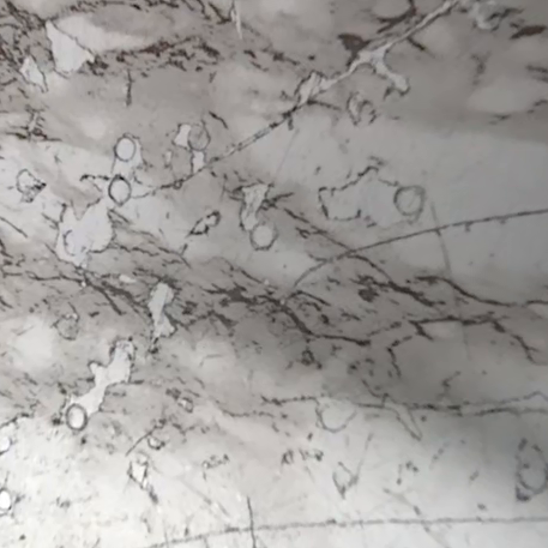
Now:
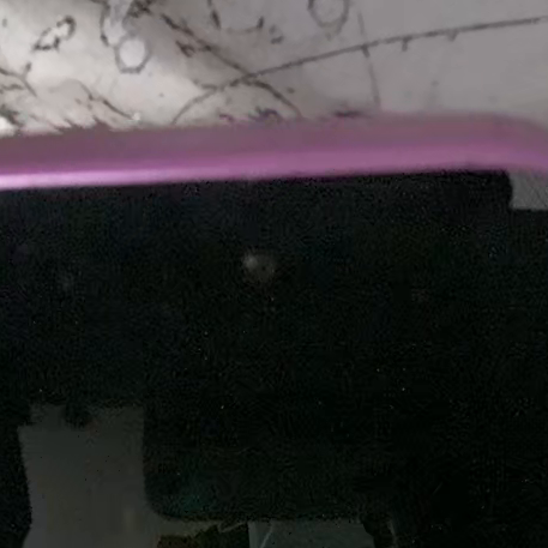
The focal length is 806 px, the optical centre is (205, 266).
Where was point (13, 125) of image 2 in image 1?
[174, 290]
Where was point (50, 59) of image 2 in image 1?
[202, 242]
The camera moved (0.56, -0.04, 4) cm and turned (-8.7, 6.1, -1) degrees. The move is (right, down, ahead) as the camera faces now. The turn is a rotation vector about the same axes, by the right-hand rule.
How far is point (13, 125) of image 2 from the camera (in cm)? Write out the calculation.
Match in image 1: (174, 290)
Lens distortion: small, but non-square pixels can throw off triangulation
Estimated depth ≈ 12.5 cm
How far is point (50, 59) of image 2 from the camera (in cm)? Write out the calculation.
Match in image 1: (202, 242)
Lens distortion: small, but non-square pixels can throw off triangulation
Estimated depth ≈ 12.1 cm
